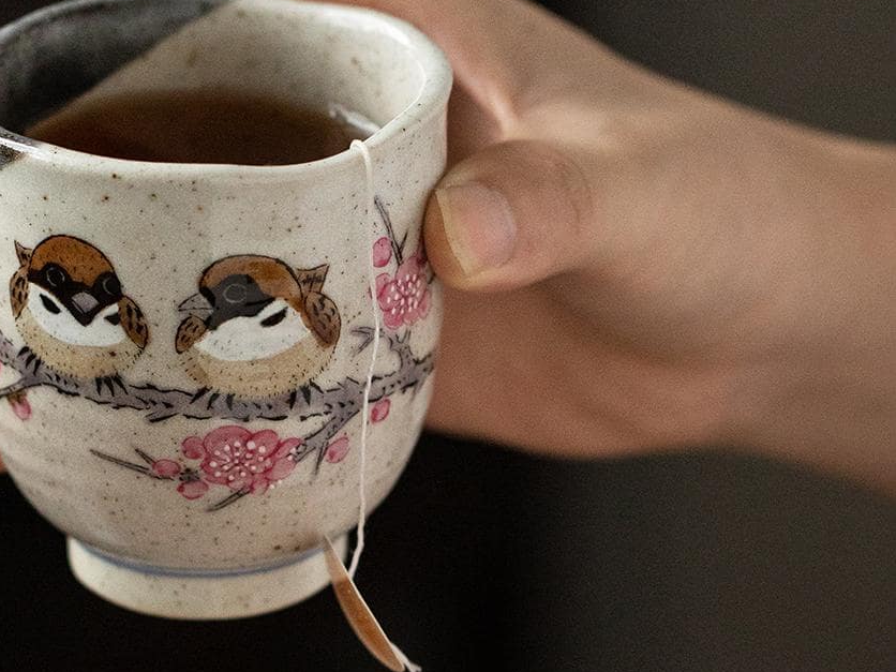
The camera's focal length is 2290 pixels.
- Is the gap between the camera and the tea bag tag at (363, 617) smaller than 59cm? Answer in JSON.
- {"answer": true}
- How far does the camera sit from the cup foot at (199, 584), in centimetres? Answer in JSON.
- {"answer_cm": 39.0}
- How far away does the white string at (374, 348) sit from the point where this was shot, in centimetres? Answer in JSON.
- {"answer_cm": 35.7}
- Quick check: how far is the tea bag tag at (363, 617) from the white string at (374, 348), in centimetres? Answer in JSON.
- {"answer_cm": 4.9}
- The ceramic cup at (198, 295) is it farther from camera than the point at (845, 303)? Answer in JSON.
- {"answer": false}
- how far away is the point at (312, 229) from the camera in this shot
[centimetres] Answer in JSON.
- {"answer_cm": 34.0}
